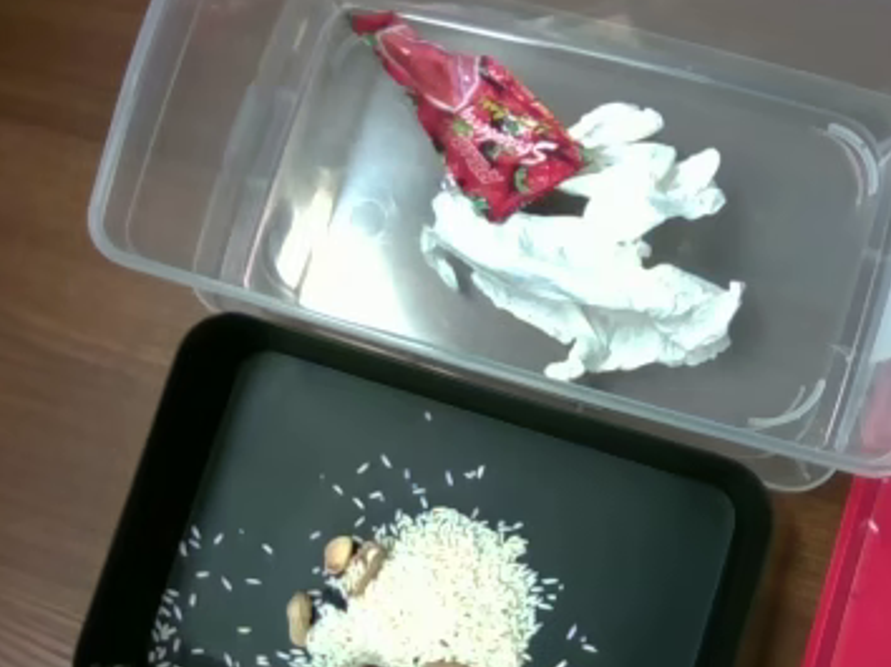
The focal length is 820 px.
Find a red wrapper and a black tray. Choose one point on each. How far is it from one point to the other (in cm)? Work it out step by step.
Red wrapper: pixel (512, 154), depth ≈ 36.4 cm
Black tray: pixel (288, 409), depth ≈ 39.3 cm
Offset across the image ≈ 15.7 cm
Depth offset = 39.3 - 36.4 = 2.9 cm
Straight-line distance = √(offset across the image² + depth offset²) = √(15.7² + 2.9²) = 16.0 cm
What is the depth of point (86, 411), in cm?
40.7
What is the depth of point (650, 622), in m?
0.367
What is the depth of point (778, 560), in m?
0.366
